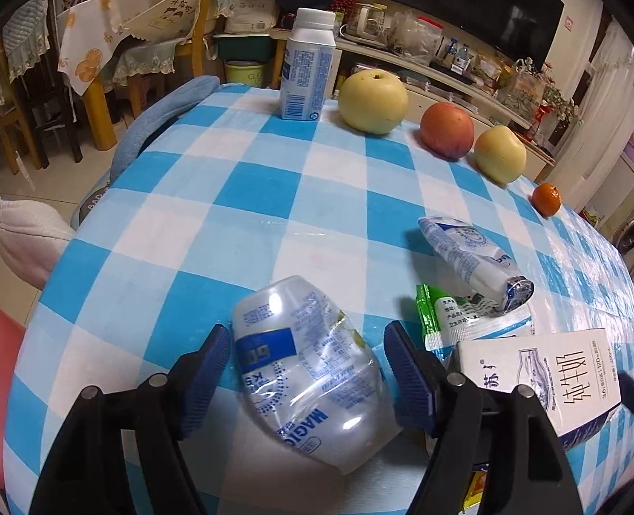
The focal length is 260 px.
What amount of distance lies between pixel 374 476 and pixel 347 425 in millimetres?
47

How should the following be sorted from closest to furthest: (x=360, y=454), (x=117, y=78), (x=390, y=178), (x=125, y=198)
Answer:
1. (x=360, y=454)
2. (x=125, y=198)
3. (x=390, y=178)
4. (x=117, y=78)

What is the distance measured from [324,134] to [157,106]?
0.204 metres

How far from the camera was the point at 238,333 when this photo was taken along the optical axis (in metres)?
0.108

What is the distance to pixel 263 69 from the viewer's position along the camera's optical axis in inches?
42.35

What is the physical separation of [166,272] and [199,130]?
0.575ft

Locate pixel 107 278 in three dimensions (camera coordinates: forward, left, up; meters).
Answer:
(0.125, 0.131, -0.013)

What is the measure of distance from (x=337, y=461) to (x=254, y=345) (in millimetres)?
61

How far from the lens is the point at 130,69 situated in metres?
0.750

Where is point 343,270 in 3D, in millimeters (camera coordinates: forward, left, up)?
(162, -16, -8)

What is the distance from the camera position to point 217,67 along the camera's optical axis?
3.556ft

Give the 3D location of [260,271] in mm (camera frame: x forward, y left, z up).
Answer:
(150, 33, -8)

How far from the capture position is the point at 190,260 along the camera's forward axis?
14.5 cm

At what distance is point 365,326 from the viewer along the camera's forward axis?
5.62 inches

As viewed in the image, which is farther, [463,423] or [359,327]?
[359,327]

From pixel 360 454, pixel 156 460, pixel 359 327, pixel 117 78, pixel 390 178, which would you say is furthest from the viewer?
pixel 117 78

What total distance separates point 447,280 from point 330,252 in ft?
0.293

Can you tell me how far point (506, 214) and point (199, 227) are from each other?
1.065 ft

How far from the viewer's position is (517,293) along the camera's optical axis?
11.4 centimetres

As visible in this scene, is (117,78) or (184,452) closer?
(184,452)

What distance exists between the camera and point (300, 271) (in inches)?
6.12

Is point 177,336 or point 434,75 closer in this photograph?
point 177,336

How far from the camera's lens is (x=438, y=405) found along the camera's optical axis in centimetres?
6.5
